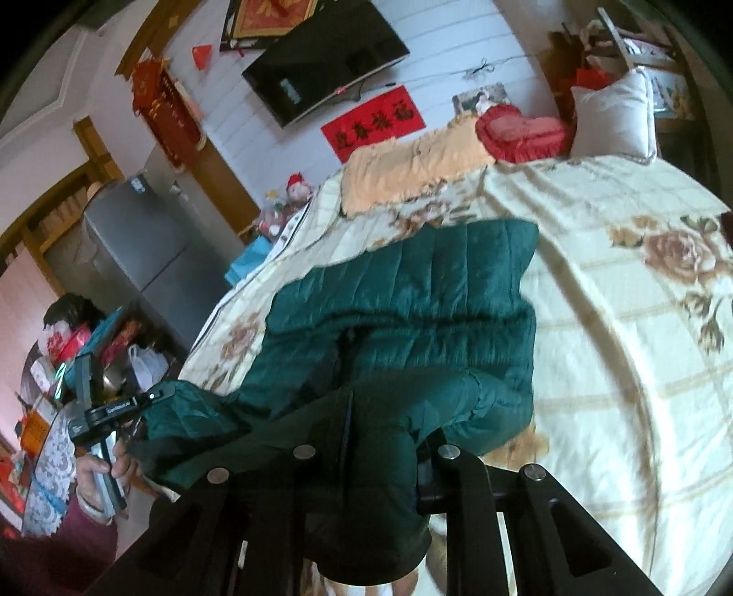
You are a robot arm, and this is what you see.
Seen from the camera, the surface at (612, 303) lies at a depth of 22.6 centimeters.
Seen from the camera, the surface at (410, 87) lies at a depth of 93.0 centimeters.
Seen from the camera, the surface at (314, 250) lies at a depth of 89.0 centimeters.
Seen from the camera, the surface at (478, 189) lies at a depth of 60.4 centimeters.
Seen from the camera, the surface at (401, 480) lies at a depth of 7.5 centimeters.
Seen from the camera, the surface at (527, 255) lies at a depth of 30.6 centimeters.
